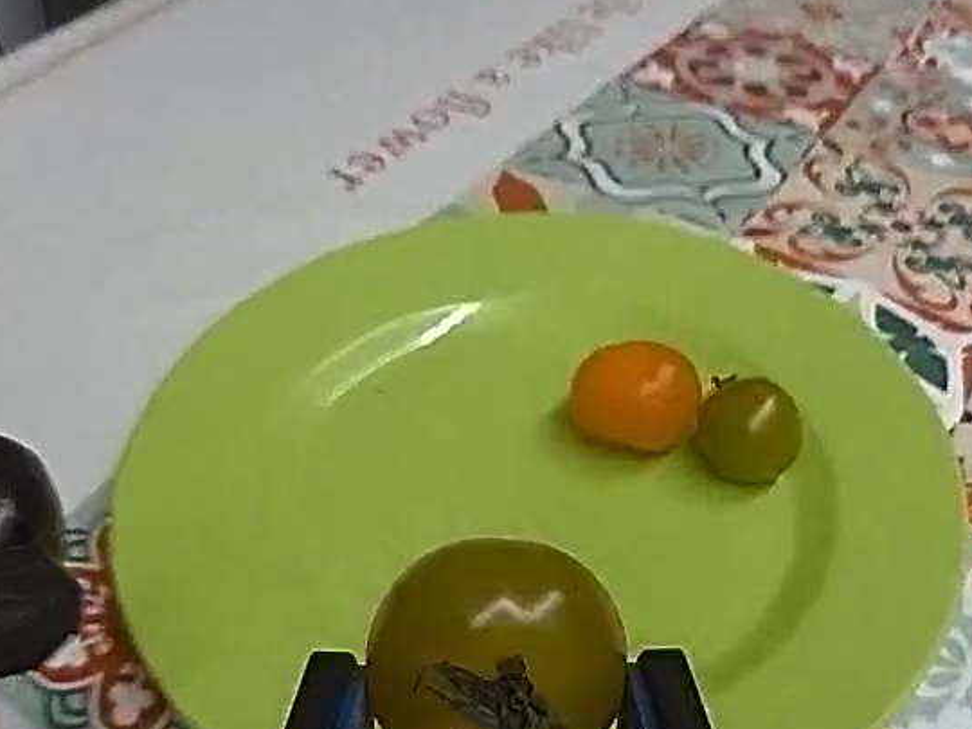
The small orange fruit at (634, 398) doesn't move. Which direction in the frame, up or down, does the green fruit at (494, 650) have to travel to reach it? Answer: Up
Would a person carrying the small orange fruit at (634, 398) over to the green plate at (364, 414) have to move it toward the right or the left side of the photo? Answer: Left
Would the small orange fruit at (634, 398) be too wide to fit between fingers spread 60mm apart? Answer: No
Express, in the camera's frame, the shift needed to bring the green fruit at (494, 650) to the location of the green plate at (364, 414): left/right, up/down, forward/back. (in millimetres) Answer: Left: 38mm, up: 18mm, forward: 206mm
From where the camera sits, is the green fruit at (494, 650) closer or farther than the small orange fruit at (634, 398)? Answer: Closer
